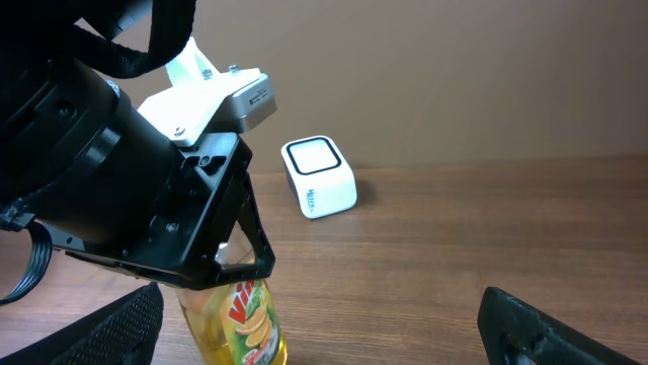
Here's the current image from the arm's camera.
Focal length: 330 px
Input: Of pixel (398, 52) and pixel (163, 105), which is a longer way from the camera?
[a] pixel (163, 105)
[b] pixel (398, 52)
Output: b
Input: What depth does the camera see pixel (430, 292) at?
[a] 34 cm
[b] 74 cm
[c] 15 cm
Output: a
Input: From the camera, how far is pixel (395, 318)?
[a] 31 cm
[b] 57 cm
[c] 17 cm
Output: a
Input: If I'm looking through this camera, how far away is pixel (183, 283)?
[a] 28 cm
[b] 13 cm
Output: b
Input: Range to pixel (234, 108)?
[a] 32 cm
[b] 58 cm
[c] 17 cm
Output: c
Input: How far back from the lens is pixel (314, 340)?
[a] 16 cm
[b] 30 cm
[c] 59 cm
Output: b
